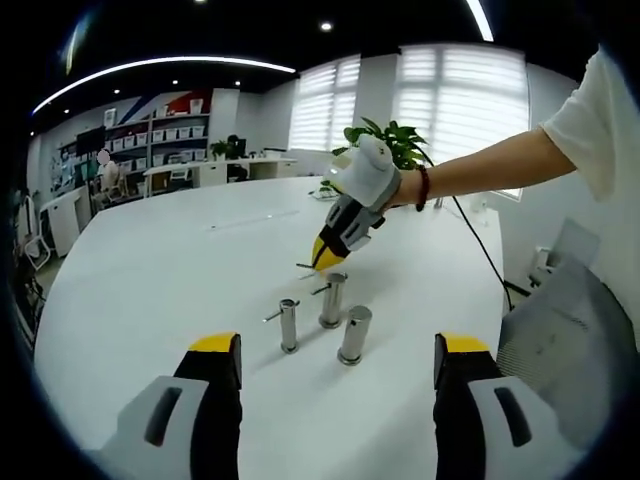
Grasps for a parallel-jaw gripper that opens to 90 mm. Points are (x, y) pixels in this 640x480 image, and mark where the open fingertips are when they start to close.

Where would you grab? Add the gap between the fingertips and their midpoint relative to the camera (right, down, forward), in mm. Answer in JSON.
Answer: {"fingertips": [[298, 298], [362, 298]], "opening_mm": 72, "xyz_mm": [-4, 61, 228]}

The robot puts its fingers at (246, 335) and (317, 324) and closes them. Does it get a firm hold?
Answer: Yes

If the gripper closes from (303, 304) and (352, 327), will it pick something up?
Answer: No

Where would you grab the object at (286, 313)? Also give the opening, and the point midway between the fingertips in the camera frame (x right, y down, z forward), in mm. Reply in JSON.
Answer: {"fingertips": [[261, 314], [307, 344]], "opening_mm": 58, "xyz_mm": [-48, 79, 182]}

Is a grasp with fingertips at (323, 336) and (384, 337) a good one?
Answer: Yes

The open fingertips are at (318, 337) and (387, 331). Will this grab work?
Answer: Yes

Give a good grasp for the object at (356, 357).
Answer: [[332, 330], [376, 341]]

